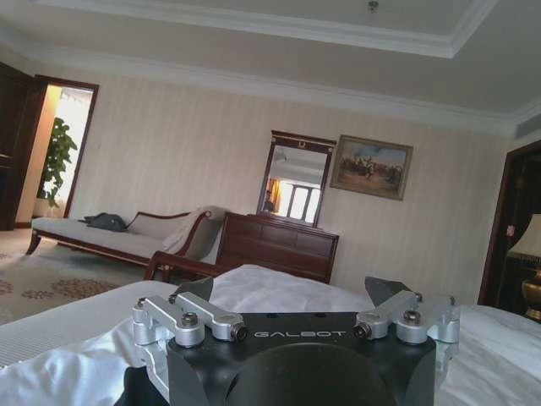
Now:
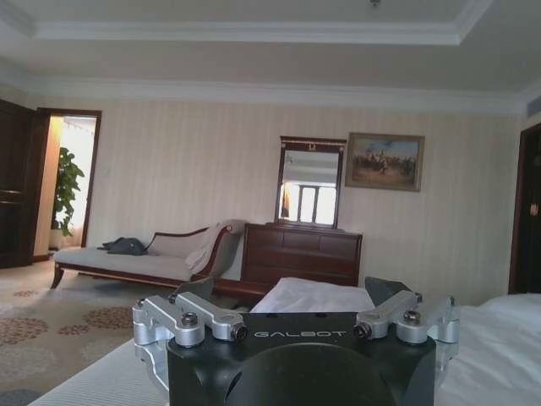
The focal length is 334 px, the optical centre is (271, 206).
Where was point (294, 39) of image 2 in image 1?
[292, 34]
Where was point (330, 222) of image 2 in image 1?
[310, 221]
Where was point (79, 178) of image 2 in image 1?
[71, 150]
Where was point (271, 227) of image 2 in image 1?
[252, 218]
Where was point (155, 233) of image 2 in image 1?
[138, 213]
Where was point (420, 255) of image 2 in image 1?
[395, 262]
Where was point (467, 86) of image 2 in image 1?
[459, 102]
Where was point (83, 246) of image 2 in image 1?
[65, 217]
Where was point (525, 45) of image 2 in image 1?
[516, 66]
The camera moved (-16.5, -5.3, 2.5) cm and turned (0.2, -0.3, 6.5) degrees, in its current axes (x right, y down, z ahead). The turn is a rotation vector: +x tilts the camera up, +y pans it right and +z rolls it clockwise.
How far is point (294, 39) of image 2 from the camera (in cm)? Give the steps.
In image 1: (292, 34)
Lens distortion: small
Corrected for the turn = (292, 34) rotated by (-0.2, 0.3, -6.5) degrees = (274, 34)
Shift in x = 274 − 294 = -20 px
Pixels from centre = 274 − 271 = 3 px
Depth = (focal length × move right − pixels from centre × move ahead) ÷ shift = (334 × (-16.5) − 3 × 2.5) ÷ (-20) = (-5511 − 7.5) ÷ (-20) = -5518.5 ÷ (-20) = 275.9 cm
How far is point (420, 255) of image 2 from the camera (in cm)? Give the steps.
In image 1: (395, 262)
Lens distortion: small
Corrected for the turn = (395, 262) rotated by (-0.2, 0.3, -6.5) degrees = (403, 249)
Shift in x = 403 − 420 = -17 px
Pixels from centre = 403 − 271 = 132 px
Depth = (focal length × move right − pixels from centre × move ahead) ÷ shift = (334 × (-16.5) − 132 × 2.5) ÷ (-17) = (-5511 − 330) ÷ (-17) = -5841 ÷ (-17) = 343.6 cm
